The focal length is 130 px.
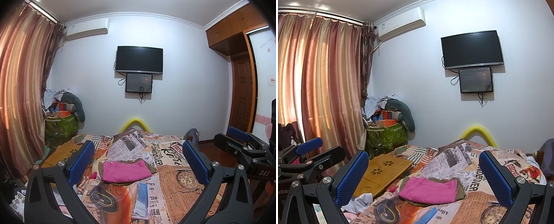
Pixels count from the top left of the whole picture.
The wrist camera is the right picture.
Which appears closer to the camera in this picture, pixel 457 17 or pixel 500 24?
pixel 500 24

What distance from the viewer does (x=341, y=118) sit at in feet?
5.22

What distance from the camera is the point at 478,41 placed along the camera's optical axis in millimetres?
1274

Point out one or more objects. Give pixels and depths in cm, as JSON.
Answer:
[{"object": "curtain", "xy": [320, 91], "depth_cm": 135.8}, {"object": "wooden lap tray", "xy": [382, 172], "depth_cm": 82.6}]

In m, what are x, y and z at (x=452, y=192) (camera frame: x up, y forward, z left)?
(-0.346, 0.482, -0.152)

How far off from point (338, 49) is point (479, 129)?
2279 millimetres

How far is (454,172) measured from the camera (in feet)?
2.29

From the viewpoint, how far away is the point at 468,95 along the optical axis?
4.988 feet

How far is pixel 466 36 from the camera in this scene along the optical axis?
52.55 inches

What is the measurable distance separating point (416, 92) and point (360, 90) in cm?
91.5

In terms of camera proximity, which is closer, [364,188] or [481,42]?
[364,188]

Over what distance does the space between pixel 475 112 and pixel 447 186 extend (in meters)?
1.18

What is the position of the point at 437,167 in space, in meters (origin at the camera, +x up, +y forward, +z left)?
(-0.348, 0.763, -0.132)

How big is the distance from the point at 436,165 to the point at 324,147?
136.2cm

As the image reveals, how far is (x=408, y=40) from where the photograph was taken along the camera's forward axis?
182.5 centimetres

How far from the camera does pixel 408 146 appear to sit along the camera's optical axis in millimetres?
1328

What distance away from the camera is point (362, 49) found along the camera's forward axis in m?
1.98

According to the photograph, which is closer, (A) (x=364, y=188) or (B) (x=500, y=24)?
(A) (x=364, y=188)
